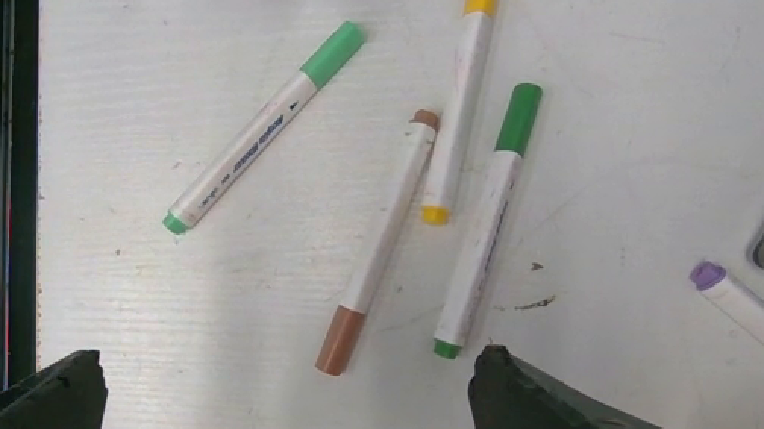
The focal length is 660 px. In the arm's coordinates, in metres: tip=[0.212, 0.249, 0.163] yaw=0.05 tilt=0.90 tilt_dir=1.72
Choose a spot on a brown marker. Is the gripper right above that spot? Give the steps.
Brown marker: at (417, 138)
Going straight down, the gripper lands at: (331, 332)
Offset right in the image: about 0.038 m
Offset up in the image: about 0.083 m
Image right, in the arm's axes = (cos(yaw), sin(yaw)) = (cos(0.05), sin(0.05)) = (0.999, 0.050)
Image up, in the arm's axes = (-sin(yaw), cos(yaw)) = (-0.050, 0.999)
Move = offset right * image right + offset up * image up = 0.038 * (0.999, 0.050) + 0.083 * (-0.050, 0.999) = (0.034, 0.085) m
New position = tip + move = (0.212, 0.249) + (0.034, 0.085) = (0.246, 0.334) m
Distance to move = sqrt(0.034^2 + 0.085^2) = 0.092 m
Lined up (within 0.02 m)? 0.092 >= 0.02, so no
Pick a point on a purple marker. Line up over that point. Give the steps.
Purple marker: at (722, 288)
Going straight down, the gripper lands at: (331, 332)
Offset right in the image: about 0.166 m
Offset up in the image: about 0.018 m
Image right, in the arm's axes = (cos(yaw), sin(yaw)) = (cos(0.05), sin(0.05)) = (0.999, 0.050)
Image up, in the arm's axes = (-sin(yaw), cos(yaw)) = (-0.050, 0.999)
Move = offset right * image right + offset up * image up = 0.166 * (0.999, 0.050) + 0.018 * (-0.050, 0.999) = (0.165, 0.026) m
New position = tip + move = (0.212, 0.249) + (0.165, 0.026) = (0.377, 0.275) m
Distance to move = sqrt(0.165^2 + 0.026^2) = 0.167 m
Lined up before moving (within 0.02 m)? 0.167 >= 0.02, so no
